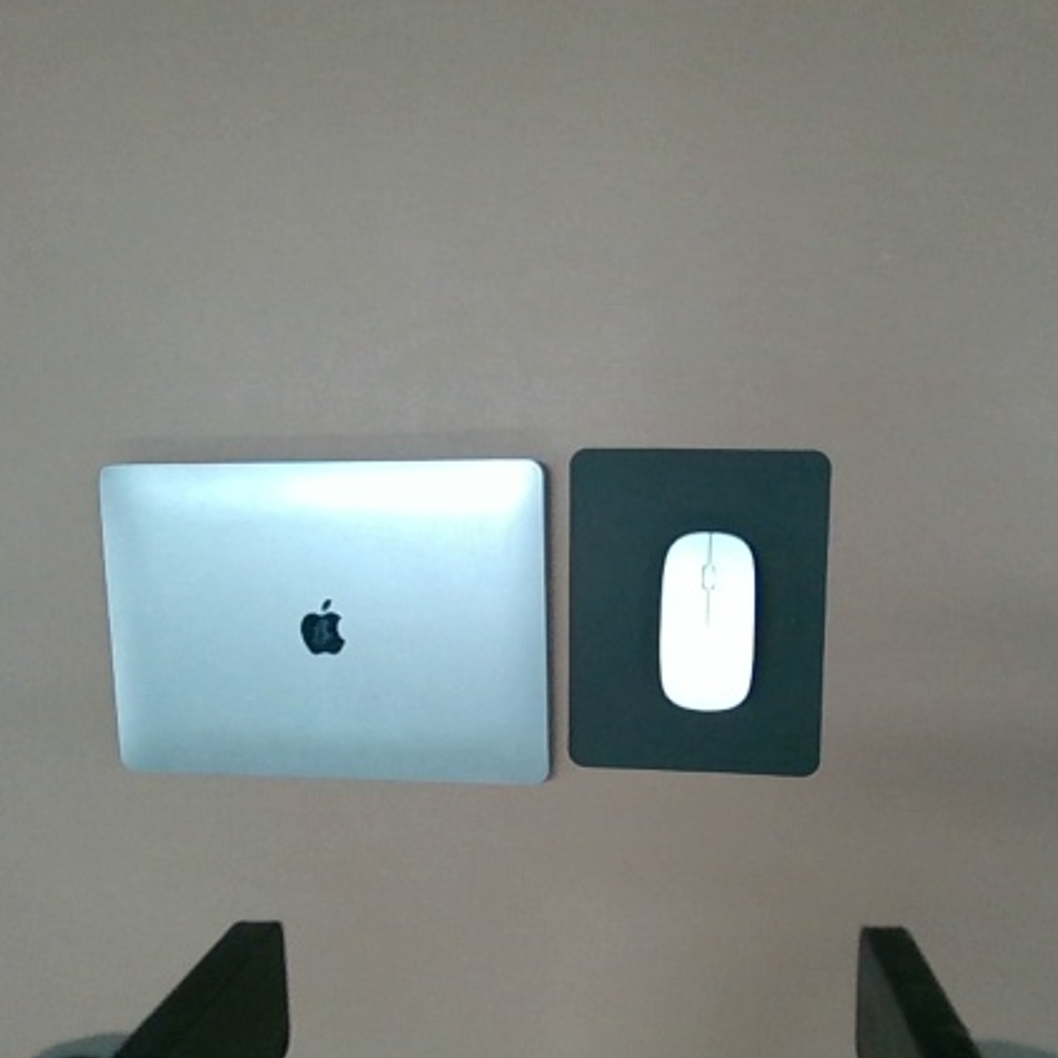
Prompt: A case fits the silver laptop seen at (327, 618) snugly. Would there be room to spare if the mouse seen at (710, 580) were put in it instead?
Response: Yes.

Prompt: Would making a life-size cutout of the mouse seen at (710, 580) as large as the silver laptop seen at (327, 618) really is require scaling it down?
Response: No.

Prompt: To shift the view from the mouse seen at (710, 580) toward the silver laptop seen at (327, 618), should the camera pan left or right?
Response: Left.

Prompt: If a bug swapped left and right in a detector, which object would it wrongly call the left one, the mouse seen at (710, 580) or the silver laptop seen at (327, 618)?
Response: The mouse.

